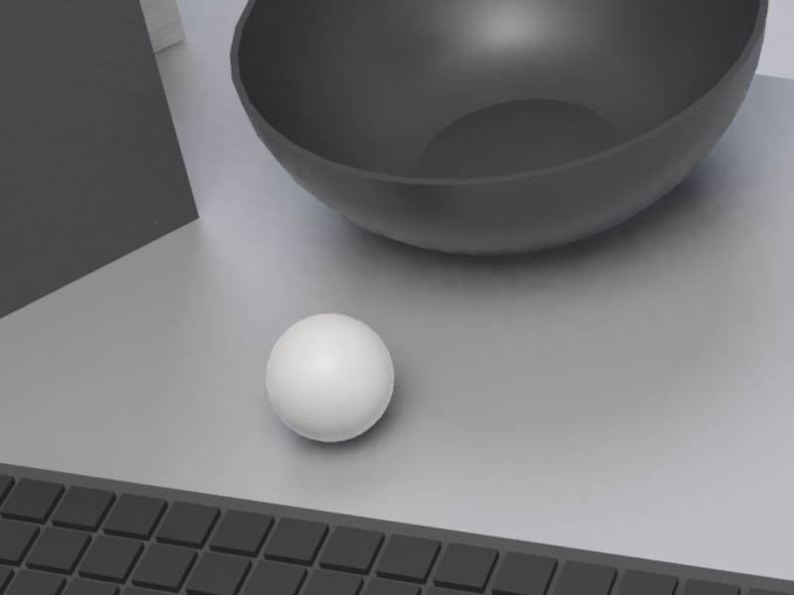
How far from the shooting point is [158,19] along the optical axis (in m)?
1.01

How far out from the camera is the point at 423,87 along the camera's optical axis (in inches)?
37.45

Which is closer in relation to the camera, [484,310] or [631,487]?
[631,487]

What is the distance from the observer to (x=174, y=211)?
36.26 inches

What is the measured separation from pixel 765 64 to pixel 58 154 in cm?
172.8

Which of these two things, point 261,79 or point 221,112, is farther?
point 221,112

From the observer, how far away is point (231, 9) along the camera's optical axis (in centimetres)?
103.6

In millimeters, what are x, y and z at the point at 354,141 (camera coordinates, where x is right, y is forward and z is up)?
(-16, 926, 59)

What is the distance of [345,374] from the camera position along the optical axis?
79.5 centimetres

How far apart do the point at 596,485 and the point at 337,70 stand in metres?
0.23

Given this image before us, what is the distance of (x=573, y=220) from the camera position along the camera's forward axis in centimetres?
82.4

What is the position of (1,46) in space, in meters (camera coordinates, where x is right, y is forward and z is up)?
(-0.137, 0.844, 0.087)

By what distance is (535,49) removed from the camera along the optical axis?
956mm

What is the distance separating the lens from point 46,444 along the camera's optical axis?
0.84 meters

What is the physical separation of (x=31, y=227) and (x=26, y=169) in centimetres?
2.5

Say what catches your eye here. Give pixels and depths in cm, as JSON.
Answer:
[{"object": "bowl", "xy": [492, 108], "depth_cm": 94.5}]

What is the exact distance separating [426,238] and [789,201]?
139 millimetres

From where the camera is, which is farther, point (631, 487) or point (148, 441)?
point (148, 441)
